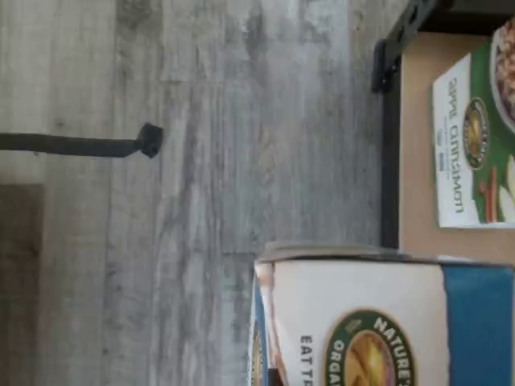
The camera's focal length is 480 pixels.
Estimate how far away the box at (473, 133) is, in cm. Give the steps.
Actual size ~ 12.3 cm
Edge pixels: (473, 51), (473, 227)
Apparent size = 227 - 51 = 176 px
Distance = focal length * actual size / apparent size = 480 * 12.3 / 176 = 33.5 cm
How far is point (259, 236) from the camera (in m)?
0.494
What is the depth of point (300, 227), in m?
0.496
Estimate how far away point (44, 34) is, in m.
0.515
